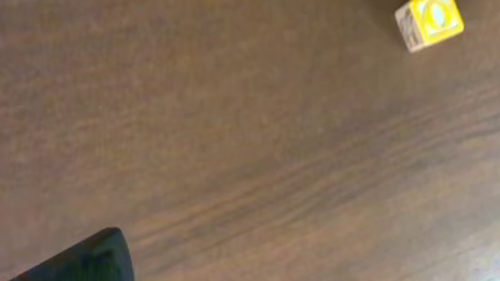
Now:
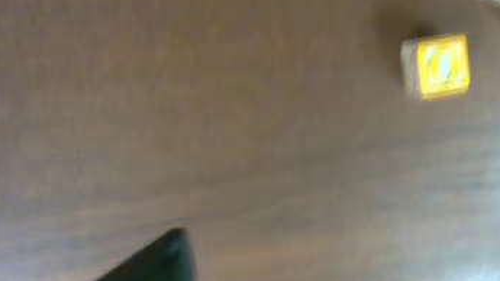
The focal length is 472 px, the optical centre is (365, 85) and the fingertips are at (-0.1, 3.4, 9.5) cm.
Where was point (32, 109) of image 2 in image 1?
[76, 135]
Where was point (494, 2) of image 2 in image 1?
out of view
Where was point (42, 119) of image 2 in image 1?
[86, 143]
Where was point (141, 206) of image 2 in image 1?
[191, 209]
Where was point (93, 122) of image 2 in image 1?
[133, 137]
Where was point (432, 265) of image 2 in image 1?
[479, 214]
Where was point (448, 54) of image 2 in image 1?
[438, 5]
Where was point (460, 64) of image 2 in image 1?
[451, 12]
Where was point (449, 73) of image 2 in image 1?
[443, 22]
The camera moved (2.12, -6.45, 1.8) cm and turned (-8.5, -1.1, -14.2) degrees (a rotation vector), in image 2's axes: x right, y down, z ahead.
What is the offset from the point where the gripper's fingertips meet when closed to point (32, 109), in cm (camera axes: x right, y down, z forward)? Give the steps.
Same point in image 1: (76, 135)
Lens distortion: small
With the camera's turn undone = (76, 135) rotated by (8.5, 1.1, 14.2) degrees = (92, -6)
Shift in y = -6 - 109 = -115 px
Pixels from centre = -6 - 85 = -91 px
Depth = (focal length × move down - pixels from centre × move ahead) / shift = (472 × (-6.45) - (-91) × 1.8) / (-115) = (-3044.4 - (-163.8)) / (-115) = -2880.6 / (-115) = 25.0 cm
Right of the camera ≈ -17.8 cm
Down from the camera ≈ 1.3 cm
Offset = (right, down, depth) - fingertips = (-17.8, 1.3, 25.0) - (-0.1, 3.4, 9.5) = (-17.7, -2.1, 15.5) cm
Would closing now pinch that exact spot? no
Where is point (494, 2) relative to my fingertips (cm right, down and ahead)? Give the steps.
Same point in image 1: out of view, so can't triangulate
Depth ≈ 31.2 cm
Right of the camera = (x - centre x) × depth / focal length = (494 - 365) × 31.2 / 472 = 8.5 cm
Down from the camera = (y - centre y) × depth / focal length = (2 - 85) × 31.2 / 472 = -5.5 cm
Offset = (right, down, depth) - fingertips = (8.5, -5.5, 31.2) - (-0.1, 3.4, 9.5) = (8.6, -8.9, 21.7) cm
Would closing now pinch that exact spot? no
